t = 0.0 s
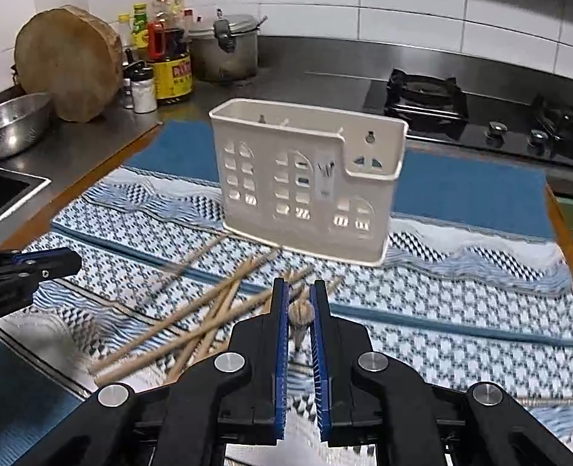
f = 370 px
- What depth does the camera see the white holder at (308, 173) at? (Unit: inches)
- 13.7 inches
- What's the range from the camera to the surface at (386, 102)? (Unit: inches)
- 33.4 inches
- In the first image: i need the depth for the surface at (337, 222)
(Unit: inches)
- 14.6 inches
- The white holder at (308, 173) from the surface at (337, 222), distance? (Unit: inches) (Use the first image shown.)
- 2.3 inches
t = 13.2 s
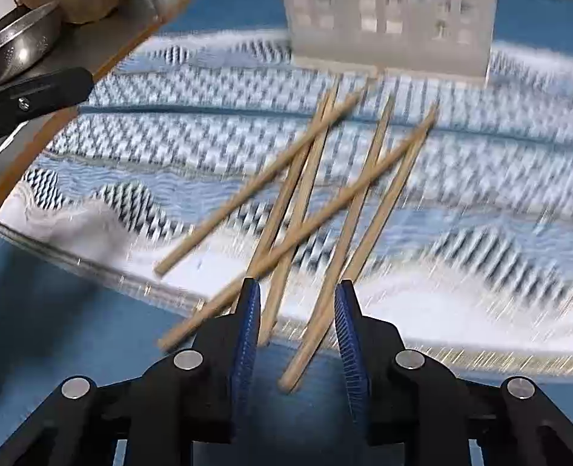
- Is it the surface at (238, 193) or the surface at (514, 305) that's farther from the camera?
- the surface at (238, 193)
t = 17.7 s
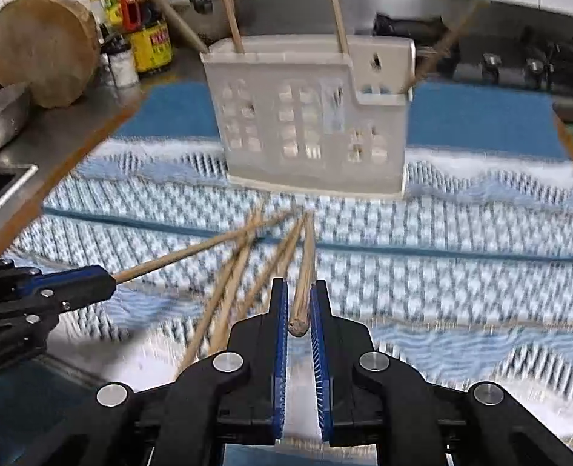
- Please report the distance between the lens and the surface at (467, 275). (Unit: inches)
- 11.0 inches
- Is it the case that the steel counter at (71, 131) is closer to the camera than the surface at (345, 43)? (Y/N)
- N
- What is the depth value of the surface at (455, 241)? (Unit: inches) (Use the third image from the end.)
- 16.3 inches
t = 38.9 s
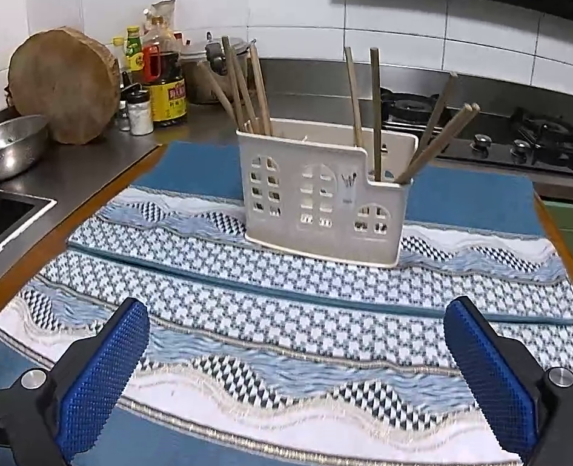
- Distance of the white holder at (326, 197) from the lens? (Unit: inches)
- 15.5 inches
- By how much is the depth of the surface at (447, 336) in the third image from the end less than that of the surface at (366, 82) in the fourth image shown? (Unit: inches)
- 36.9 inches
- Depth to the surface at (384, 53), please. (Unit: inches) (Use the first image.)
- 39.9 inches
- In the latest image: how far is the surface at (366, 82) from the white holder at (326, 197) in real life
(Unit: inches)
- 34.3 inches
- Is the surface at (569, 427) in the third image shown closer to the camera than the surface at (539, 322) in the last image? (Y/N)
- Y
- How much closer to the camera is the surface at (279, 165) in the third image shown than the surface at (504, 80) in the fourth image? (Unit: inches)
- 24.4 inches
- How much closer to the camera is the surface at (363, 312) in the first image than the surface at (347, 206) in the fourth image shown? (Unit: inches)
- 2.1 inches
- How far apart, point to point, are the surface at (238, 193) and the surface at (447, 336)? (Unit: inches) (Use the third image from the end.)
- 6.3 inches
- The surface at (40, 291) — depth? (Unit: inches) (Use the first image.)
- 14.0 inches
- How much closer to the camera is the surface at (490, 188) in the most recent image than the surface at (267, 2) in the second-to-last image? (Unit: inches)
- 17.7 inches
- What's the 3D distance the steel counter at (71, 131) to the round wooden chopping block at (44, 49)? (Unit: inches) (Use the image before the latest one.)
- 9.9 inches
